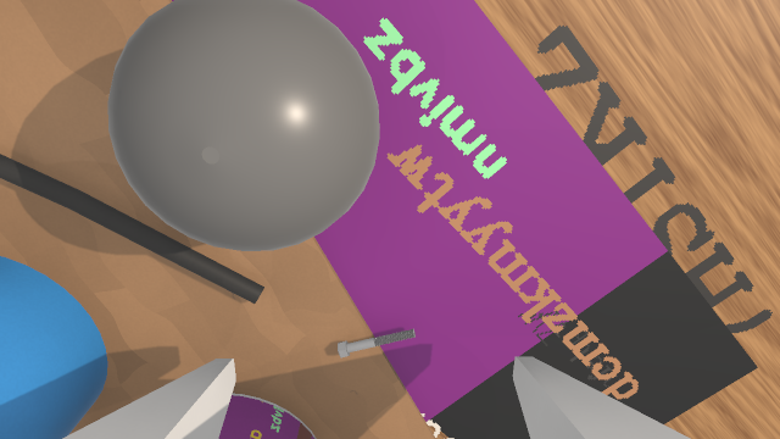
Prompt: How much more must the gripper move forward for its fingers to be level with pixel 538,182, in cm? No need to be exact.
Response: around 2 cm

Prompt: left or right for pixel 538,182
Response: right

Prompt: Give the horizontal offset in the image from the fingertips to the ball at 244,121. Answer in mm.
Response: left by 20 mm

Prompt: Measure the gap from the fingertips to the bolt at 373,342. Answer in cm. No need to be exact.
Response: around 2 cm

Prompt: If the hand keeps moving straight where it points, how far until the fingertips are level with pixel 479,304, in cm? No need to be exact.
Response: around 2 cm

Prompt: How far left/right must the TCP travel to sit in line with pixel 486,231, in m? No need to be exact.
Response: right by 0.03 m

